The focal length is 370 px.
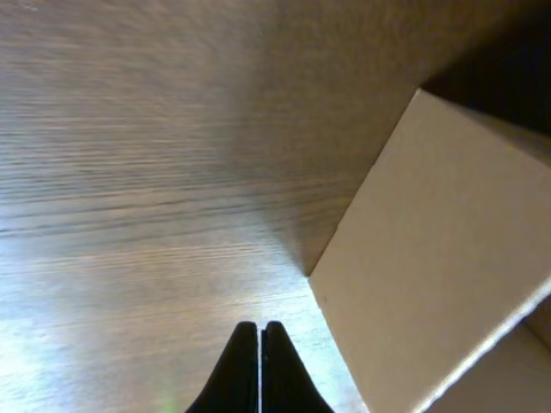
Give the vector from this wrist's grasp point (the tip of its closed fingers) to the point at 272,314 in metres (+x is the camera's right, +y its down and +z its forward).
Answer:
(0.001, 0.042, 0.165)

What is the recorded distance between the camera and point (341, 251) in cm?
21.7

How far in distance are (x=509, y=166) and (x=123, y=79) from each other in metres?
0.15

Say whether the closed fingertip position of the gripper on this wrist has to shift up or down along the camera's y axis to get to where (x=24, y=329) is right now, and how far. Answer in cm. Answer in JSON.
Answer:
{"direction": "down", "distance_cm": 3.6}

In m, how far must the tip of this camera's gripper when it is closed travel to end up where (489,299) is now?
0.09

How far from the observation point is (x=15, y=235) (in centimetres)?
17.0

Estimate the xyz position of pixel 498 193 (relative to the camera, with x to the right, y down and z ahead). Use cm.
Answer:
(8.1, -0.5, 13.7)

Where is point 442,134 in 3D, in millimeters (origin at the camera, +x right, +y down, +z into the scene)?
(73, -31, 164)

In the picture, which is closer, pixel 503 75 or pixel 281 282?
pixel 503 75

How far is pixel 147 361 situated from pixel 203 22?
220 millimetres

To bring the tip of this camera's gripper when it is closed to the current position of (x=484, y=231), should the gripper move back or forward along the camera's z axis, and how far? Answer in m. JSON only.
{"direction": "forward", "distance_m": 0.044}

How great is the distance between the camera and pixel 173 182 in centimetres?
17.7

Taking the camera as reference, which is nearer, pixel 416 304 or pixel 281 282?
pixel 416 304

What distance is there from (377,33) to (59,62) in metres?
0.13

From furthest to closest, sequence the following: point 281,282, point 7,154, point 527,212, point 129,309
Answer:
point 281,282 > point 129,309 > point 7,154 > point 527,212

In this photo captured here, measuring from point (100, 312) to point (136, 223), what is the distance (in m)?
0.07

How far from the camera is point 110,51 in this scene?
0.447ft

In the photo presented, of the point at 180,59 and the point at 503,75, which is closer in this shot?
the point at 180,59

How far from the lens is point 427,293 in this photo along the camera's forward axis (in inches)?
6.22

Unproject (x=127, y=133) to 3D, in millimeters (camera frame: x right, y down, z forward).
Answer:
(-63, -31, 157)

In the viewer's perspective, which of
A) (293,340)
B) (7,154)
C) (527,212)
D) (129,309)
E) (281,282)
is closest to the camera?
(527,212)

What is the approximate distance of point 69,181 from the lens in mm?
162

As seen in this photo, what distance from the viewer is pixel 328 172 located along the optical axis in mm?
198

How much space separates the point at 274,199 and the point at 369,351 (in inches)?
3.53

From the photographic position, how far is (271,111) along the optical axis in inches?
6.64

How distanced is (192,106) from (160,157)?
0.03 metres

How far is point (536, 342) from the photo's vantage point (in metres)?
0.28
